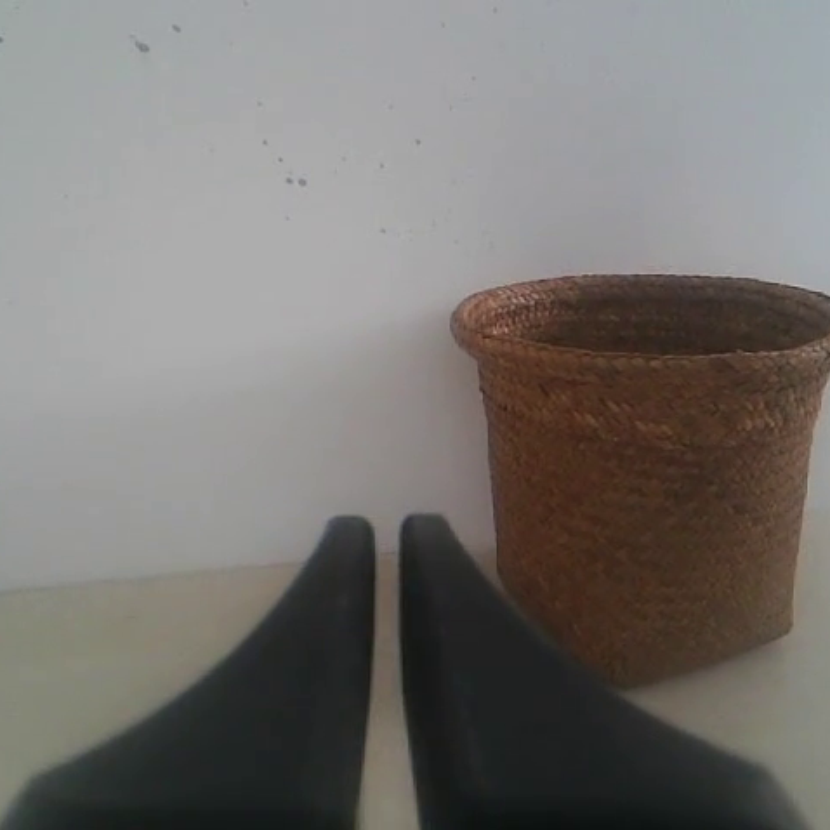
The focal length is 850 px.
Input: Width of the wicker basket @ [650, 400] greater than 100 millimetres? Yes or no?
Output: Yes
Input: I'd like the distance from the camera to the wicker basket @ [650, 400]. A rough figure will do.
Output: 19 inches from the camera.
